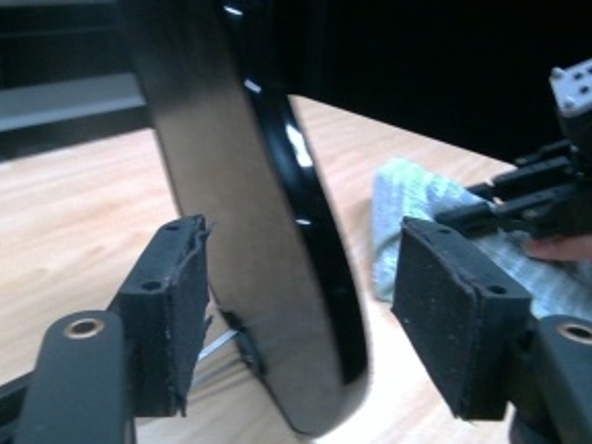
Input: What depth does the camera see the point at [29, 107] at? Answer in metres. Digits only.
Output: 1.680
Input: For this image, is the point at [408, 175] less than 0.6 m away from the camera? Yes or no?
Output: yes
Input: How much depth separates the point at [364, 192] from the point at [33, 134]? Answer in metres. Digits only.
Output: 1.469
